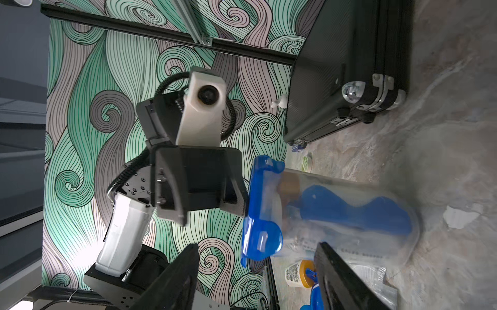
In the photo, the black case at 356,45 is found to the right of the gripper.
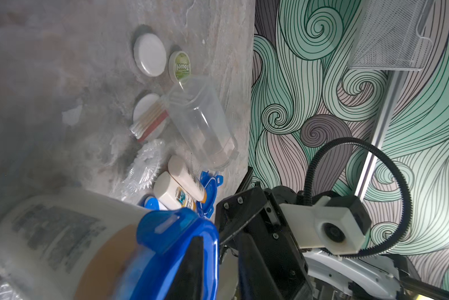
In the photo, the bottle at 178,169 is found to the left of the gripper.
